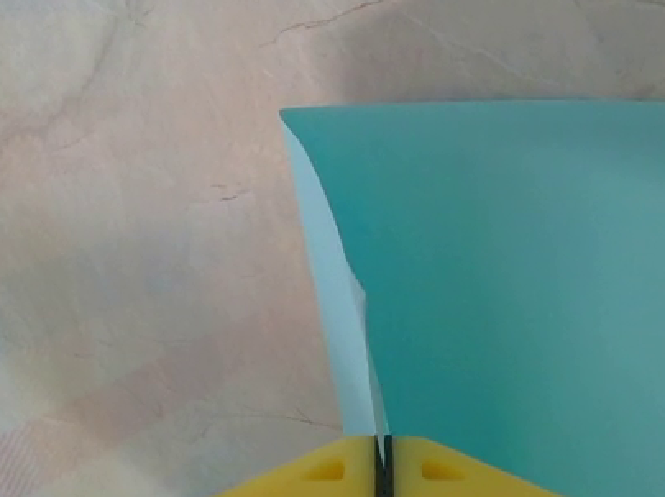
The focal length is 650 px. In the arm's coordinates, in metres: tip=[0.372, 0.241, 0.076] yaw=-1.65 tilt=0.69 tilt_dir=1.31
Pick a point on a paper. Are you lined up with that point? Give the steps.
Paper: at (526, 246)
Spot straight below the gripper: (570, 312)
Gap right in the picture ~ -0.011 m
Gap up in the picture ~ 0.012 m
Picture right, in the arm's axes = (cos(yaw), sin(yaw)) = (cos(-1.65), sin(-1.65)) = (-0.079, -0.997)
Picture up, in the arm's axes = (-sin(yaw), cos(yaw)) = (0.997, -0.079)
Move = gap right * picture right + gap up * picture up = -0.011 * (-0.079, -0.997) + 0.012 * (0.997, -0.079) = (0.013, 0.010) m
Goal = tip + move = (0.372, 0.241) + (0.013, 0.010) = (0.385, 0.251) m
Length of the move = sqrt(0.013**2 + 0.010**2) = 0.016 m
Lined up (within 0.02 m)? 0.016 < 0.02, so yes
